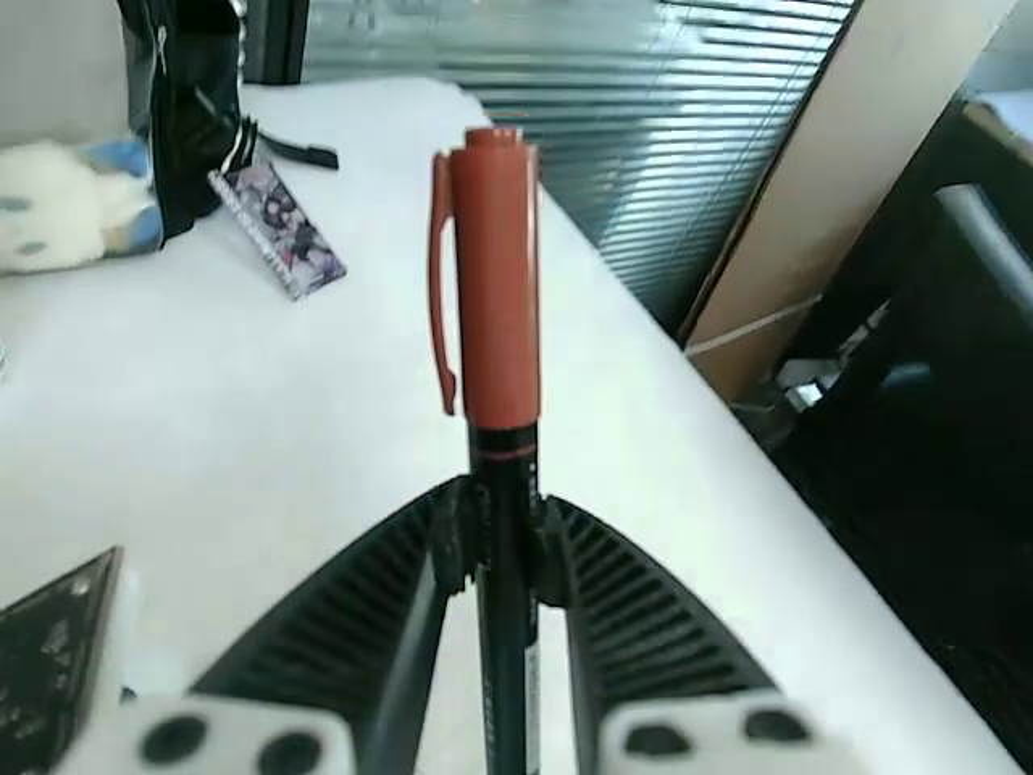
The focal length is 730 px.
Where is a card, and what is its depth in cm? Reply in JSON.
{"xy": [276, 226], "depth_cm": 53.0}
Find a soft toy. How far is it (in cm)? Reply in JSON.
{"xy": [65, 194], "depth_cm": 42.5}
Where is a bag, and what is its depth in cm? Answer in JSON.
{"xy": [176, 97], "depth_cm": 44.9}
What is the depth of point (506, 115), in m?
0.918
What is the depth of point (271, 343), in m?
0.492
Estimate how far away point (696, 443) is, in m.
0.568
